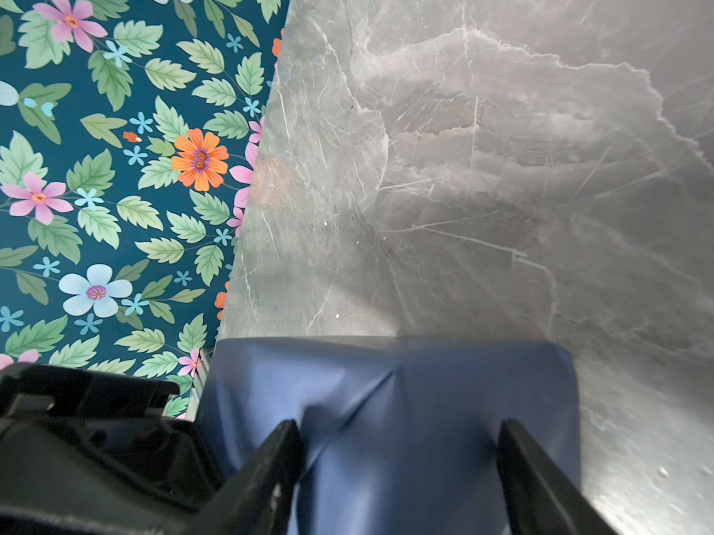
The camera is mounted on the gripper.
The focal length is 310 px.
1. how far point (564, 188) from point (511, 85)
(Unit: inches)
3.3in
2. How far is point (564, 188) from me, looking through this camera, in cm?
16.0cm
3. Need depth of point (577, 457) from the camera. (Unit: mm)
137mm
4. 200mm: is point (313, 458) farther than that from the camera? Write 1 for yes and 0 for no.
0
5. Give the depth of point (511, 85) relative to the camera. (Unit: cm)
19.3cm
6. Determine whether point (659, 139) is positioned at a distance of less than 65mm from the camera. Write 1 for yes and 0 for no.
0
